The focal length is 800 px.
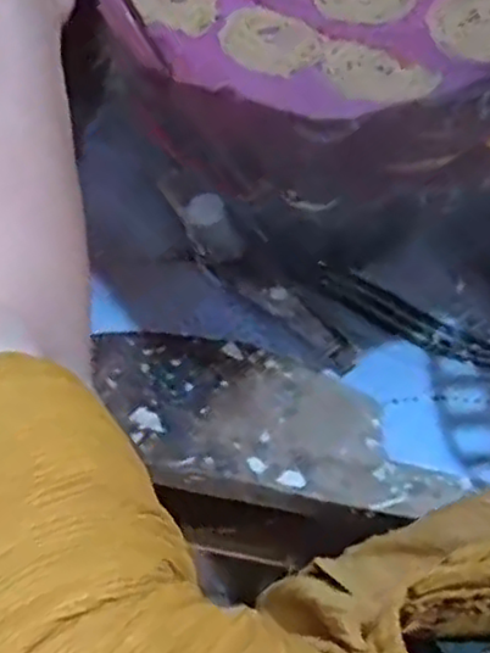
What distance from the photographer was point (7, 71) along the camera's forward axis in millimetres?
364

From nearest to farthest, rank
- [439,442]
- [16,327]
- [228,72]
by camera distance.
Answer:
[16,327] < [228,72] < [439,442]

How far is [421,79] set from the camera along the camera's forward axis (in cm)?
51.2

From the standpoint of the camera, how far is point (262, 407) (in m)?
0.760

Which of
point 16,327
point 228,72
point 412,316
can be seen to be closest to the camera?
point 16,327

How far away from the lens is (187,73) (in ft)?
1.709

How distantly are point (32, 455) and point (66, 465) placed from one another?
0.011m

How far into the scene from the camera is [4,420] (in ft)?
0.830

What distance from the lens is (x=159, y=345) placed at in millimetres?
796

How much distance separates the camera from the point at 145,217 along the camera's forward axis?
0.815m

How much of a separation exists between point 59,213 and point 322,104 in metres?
0.214

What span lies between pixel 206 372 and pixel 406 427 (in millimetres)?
193

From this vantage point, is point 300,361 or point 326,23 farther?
point 300,361

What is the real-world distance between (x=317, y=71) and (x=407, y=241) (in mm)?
333

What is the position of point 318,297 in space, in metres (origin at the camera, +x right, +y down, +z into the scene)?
(0.072, -0.029, 0.800)

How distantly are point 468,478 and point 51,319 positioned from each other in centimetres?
50.0

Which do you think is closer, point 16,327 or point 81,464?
point 81,464

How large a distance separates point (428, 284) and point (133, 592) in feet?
2.181

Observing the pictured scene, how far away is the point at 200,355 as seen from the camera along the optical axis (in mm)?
795

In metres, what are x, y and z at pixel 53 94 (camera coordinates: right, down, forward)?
(-0.094, -0.114, 0.386)

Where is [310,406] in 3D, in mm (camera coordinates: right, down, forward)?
(60, 73, 758)

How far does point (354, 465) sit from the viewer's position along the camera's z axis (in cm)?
72.7

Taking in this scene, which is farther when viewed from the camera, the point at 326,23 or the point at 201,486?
the point at 201,486
